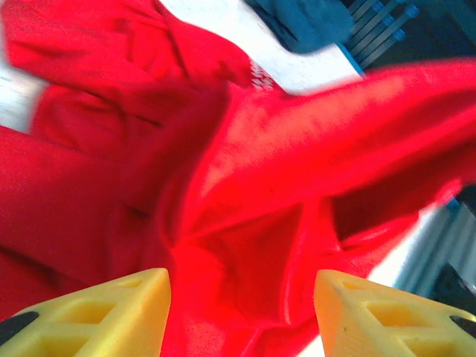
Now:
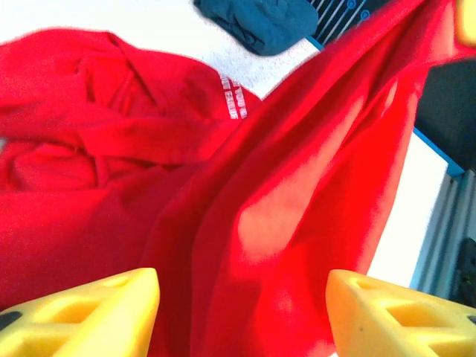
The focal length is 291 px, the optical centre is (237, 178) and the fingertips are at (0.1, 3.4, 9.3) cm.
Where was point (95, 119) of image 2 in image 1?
[134, 79]
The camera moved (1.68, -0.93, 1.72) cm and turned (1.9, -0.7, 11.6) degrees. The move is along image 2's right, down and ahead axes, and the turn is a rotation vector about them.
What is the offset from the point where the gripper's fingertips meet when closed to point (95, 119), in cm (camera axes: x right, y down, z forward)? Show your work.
Same point in image 1: (134, 79)
Lens distortion: small
With the camera's turn undone = (134, 79) rotated by (-1.9, 0.7, -11.6) degrees = (122, 112)
Shift in x = 122 - 95 = 27 px
Pixels from centre = 122 - 237 = -115 px
Depth = (focal length * move right - pixels from centre * move ahead) / shift = (291 * 1.68 - (-115) * 1.72) / 27 = (488.88 - (-197.8)) / 27 = 686.68 / 27 = 25.4 cm
Right of the camera: about -12.6 cm
Down from the camera: about -5.2 cm
From the fingertips = (right, down, depth) - fingertips = (-12.6, -5.2, 25.4) - (0.1, 3.4, 9.3) = (-12.7, -8.6, 16.1) cm
Is that point where the fingertips would close? no
